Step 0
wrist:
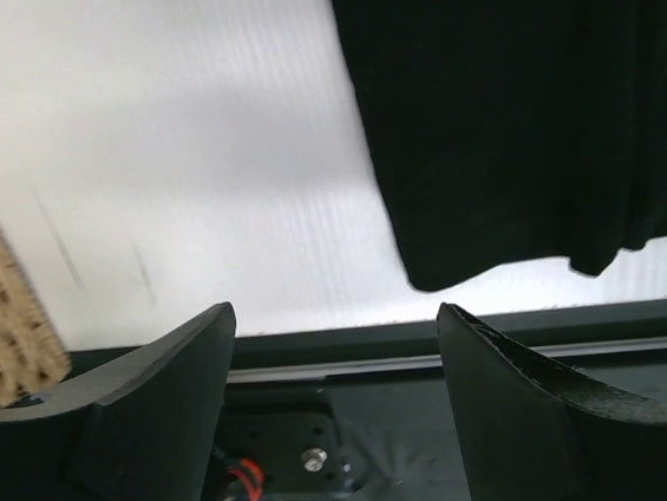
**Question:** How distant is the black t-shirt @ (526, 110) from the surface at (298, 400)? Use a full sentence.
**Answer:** A straight line from the surface at (298, 400) to the black t-shirt @ (526, 110) would be 199 mm long.

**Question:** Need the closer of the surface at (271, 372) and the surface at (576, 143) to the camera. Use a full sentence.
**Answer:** Between the surface at (271, 372) and the surface at (576, 143), the one more in the foreground is the surface at (576, 143).

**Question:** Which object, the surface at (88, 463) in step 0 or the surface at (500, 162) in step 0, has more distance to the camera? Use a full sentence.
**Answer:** Between the surface at (88, 463) in step 0 and the surface at (500, 162) in step 0, the greater distance from the camera belongs to the surface at (500, 162) in step 0.

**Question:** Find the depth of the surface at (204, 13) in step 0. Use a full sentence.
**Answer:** Measured from the camera, the surface at (204, 13) in step 0 is 189 mm away.

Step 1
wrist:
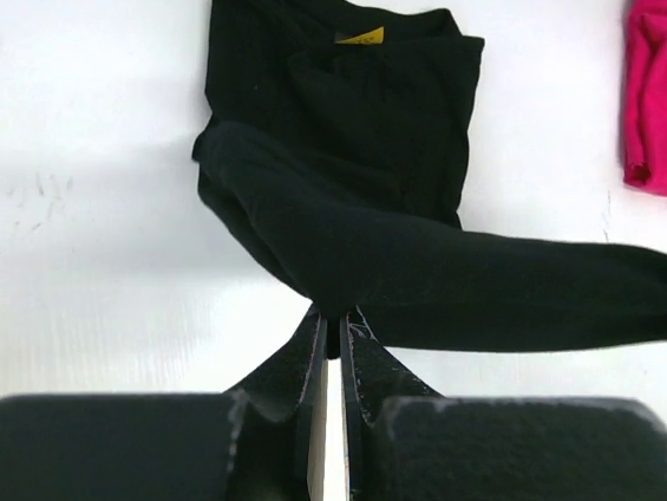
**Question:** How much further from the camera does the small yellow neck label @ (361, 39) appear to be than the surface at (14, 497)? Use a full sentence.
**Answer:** Compared with the surface at (14, 497), the small yellow neck label @ (361, 39) is farther from the lens by 398 mm.

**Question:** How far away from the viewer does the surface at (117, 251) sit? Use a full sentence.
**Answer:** From the lens, the surface at (117, 251) is about 368 mm away.

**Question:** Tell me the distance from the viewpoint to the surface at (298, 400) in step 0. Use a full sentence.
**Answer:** The surface at (298, 400) in step 0 appears at a camera distance of 277 mm.

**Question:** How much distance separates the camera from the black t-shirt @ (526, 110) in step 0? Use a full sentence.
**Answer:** The black t-shirt @ (526, 110) in step 0 is at a depth of 184 mm.

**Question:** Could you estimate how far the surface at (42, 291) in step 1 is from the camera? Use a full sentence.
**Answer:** The distance between the lens and the surface at (42, 291) in step 1 is 350 mm.

